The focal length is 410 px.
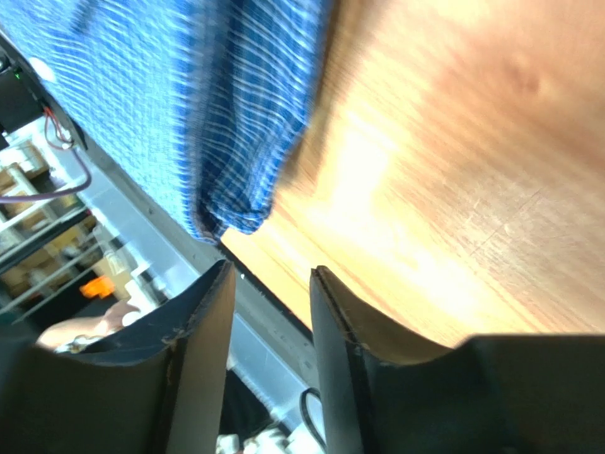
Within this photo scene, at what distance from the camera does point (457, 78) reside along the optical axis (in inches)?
4.18

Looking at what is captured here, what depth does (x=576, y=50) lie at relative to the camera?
0.09m

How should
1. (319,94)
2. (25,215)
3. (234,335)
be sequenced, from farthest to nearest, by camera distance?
(25,215) > (234,335) > (319,94)

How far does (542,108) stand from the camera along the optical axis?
0.317 ft

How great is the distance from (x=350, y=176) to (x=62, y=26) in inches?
5.44

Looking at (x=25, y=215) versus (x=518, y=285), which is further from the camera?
(x=25, y=215)

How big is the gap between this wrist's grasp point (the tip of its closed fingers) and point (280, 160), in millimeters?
43

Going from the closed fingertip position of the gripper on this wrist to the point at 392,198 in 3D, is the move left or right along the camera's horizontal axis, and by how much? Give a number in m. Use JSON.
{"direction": "right", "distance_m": 0.045}

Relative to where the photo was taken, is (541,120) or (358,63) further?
(358,63)

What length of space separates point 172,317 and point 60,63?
6.55 inches

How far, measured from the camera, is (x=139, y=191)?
1.434 feet

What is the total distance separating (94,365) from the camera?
0.136 ft

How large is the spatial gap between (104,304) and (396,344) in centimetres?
469.3

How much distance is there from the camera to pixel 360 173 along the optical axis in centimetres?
15.7

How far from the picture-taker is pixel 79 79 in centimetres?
18.5

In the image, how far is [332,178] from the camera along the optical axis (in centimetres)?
17.2

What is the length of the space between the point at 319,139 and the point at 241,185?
4.1cm

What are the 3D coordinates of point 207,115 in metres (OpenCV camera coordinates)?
(-0.035, -0.041, 0.148)

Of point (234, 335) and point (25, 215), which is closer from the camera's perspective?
point (234, 335)

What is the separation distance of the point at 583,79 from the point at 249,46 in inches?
3.53

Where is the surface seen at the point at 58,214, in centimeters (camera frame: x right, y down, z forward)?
(-251.8, -13.4, 398.5)

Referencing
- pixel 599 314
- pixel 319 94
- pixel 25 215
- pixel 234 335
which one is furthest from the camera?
pixel 25 215

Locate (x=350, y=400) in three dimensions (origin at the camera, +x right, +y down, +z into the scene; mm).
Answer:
(8, 30, 72)

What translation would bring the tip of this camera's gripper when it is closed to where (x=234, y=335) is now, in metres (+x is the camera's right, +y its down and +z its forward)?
(-0.087, 0.138, 0.428)

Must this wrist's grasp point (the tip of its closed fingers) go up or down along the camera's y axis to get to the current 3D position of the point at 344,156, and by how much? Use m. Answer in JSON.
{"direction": "up", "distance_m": 0.044}

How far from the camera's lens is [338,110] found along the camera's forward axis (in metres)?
0.14
